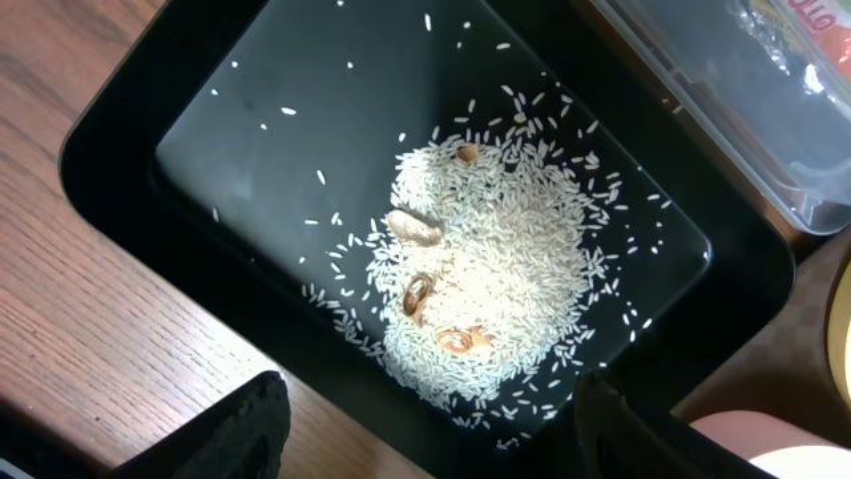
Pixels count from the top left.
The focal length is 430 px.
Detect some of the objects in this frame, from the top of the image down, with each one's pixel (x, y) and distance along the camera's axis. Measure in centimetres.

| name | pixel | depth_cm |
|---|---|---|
| clear plastic container | [769, 80] | 19.5 |
| black tray | [220, 155] | 20.1 |
| white rice pile | [511, 262] | 21.6 |
| copper ring | [418, 290] | 21.9 |
| copper ring | [446, 338] | 22.5 |

